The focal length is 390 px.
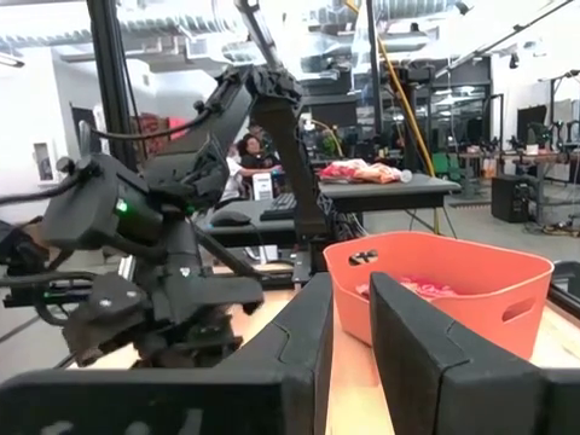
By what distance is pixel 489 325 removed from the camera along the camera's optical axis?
405mm

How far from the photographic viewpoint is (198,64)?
5.070 metres

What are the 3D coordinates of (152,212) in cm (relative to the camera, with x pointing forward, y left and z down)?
(34.5, 11.7, -0.5)

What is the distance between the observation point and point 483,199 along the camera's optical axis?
17.126 feet

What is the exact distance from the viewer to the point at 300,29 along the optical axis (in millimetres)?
4783

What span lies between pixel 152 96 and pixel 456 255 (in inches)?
198.31

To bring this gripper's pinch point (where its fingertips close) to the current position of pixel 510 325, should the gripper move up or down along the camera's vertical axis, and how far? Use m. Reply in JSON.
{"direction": "down", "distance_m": 0.100}

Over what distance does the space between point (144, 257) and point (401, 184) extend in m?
0.893

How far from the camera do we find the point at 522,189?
423.5cm

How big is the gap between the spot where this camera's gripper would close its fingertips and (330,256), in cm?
49.5

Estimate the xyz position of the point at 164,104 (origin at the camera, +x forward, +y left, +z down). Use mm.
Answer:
(4988, 1540, -1400)

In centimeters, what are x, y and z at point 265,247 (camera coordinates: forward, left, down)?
(106.0, 6.4, 7.9)

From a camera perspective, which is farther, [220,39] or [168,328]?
[220,39]

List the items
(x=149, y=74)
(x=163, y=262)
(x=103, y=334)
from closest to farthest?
(x=103, y=334) → (x=163, y=262) → (x=149, y=74)

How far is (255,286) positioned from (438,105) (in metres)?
5.645

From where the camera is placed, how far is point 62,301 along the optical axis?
2.647ft

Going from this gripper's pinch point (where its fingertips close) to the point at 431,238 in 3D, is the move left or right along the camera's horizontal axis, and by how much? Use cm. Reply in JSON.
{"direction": "right", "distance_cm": 20.5}

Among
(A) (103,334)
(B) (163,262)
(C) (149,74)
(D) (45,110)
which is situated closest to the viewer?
(A) (103,334)

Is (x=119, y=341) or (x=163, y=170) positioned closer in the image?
(x=119, y=341)

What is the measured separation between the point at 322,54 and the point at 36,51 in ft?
10.259

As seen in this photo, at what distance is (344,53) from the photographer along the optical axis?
4.925 metres

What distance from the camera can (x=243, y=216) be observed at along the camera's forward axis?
1.153 m

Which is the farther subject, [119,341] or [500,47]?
[500,47]

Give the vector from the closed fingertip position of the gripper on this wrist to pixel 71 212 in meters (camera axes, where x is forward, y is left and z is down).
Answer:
(0.195, 0.180, -0.023)

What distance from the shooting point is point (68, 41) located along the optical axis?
4.285 meters

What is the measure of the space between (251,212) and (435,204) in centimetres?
54.7

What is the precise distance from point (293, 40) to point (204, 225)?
4.341m
